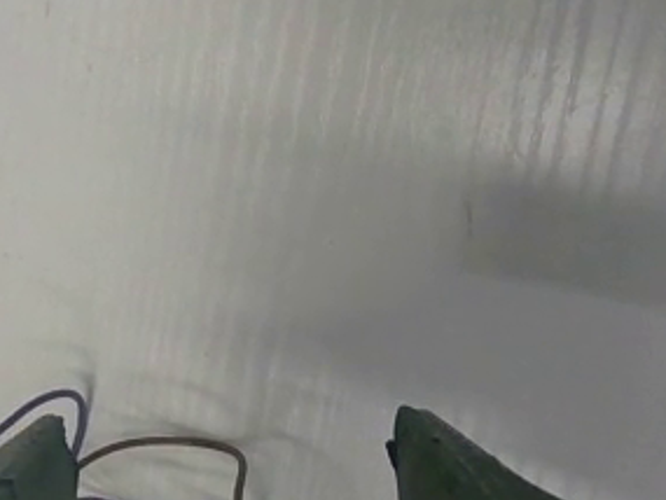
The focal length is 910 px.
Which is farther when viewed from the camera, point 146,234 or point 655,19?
point 146,234

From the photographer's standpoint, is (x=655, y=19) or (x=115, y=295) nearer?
(x=655, y=19)

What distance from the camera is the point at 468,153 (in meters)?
0.177

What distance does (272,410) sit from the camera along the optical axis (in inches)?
7.87

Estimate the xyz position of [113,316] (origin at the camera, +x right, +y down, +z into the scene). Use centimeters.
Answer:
(-5.2, 1.6, 21.1)

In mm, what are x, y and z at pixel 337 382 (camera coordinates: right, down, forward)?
(1, 28, 194)

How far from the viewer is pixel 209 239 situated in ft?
0.653

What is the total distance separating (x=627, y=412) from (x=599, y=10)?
0.239 ft

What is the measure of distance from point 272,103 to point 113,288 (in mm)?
58

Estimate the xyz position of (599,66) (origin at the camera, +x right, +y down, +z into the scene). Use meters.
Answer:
(0.046, -0.032, 0.168)

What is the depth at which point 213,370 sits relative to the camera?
20.4 cm

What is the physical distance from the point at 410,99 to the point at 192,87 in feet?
0.155

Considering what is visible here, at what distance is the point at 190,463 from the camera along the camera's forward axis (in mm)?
209

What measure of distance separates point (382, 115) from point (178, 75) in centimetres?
4.6

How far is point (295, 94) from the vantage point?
18.7 cm

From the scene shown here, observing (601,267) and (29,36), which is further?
(29,36)

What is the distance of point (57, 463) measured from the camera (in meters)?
0.127

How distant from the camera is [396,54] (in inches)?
7.07

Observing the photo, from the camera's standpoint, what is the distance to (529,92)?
0.173m

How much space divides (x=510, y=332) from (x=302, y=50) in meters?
0.069

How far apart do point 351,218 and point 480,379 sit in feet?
0.135
